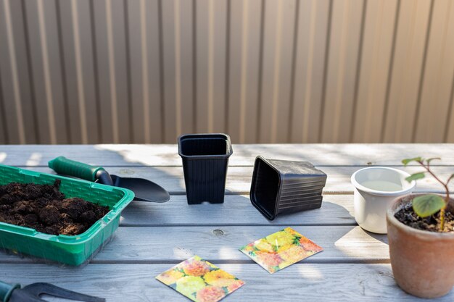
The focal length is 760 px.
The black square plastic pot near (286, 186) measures 7.8 cm across.
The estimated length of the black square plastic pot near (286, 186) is 11.3 cm.
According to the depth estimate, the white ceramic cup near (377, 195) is 108.0 cm from the camera.
